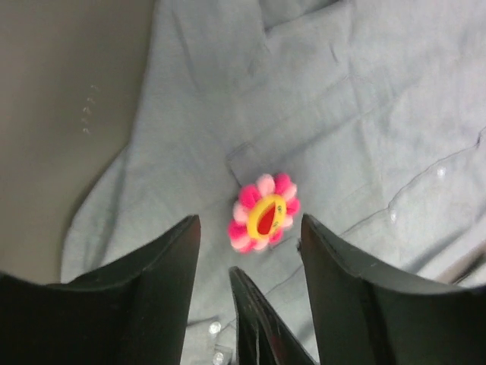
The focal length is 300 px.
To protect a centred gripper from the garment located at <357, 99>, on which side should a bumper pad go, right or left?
Right.

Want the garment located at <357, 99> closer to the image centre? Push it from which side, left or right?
Right.

